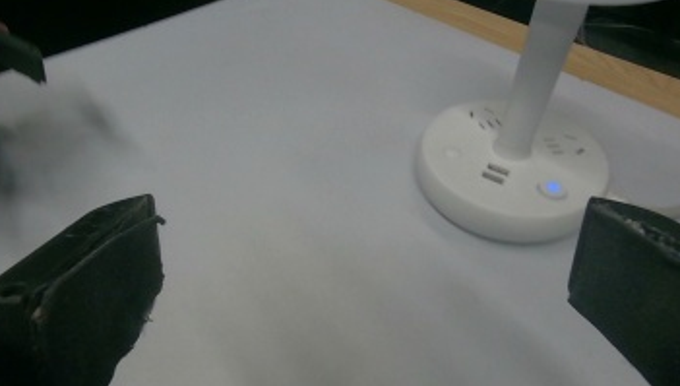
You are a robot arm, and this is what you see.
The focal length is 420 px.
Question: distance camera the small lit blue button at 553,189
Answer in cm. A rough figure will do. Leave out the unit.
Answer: 25

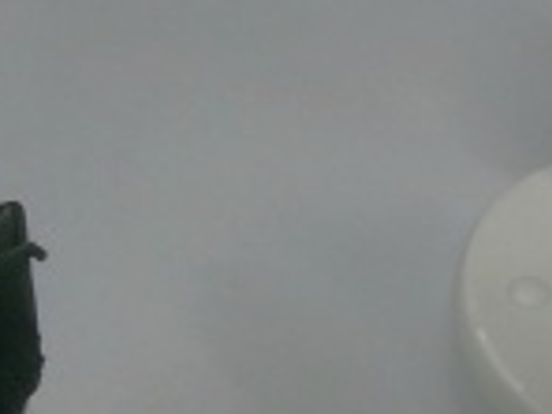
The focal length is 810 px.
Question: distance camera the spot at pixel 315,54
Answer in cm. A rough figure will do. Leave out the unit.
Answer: 37

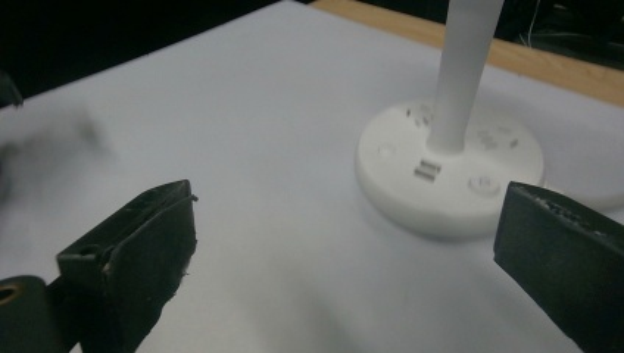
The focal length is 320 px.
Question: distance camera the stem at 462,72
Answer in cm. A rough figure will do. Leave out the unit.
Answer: 17

